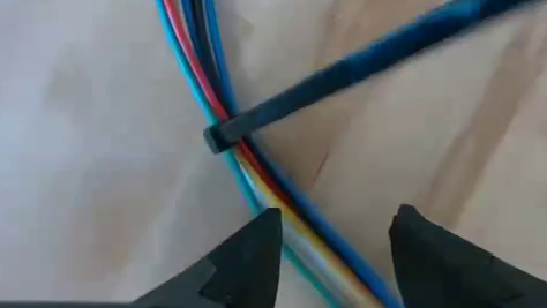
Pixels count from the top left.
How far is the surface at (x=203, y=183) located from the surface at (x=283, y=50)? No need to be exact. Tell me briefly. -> The estimated distance from the surface at (x=283, y=50) to the surface at (x=203, y=183) is 48 mm.
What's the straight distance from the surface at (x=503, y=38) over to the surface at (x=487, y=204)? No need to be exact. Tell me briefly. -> A string stretched from the surface at (x=503, y=38) to the surface at (x=487, y=204) would measure 57 mm.
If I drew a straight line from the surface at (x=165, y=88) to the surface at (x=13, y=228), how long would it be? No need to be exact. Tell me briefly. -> distance from the surface at (x=165, y=88) to the surface at (x=13, y=228) is roughly 61 mm
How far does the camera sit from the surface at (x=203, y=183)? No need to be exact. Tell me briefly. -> The z-distance from the camera to the surface at (x=203, y=183) is 117 mm.
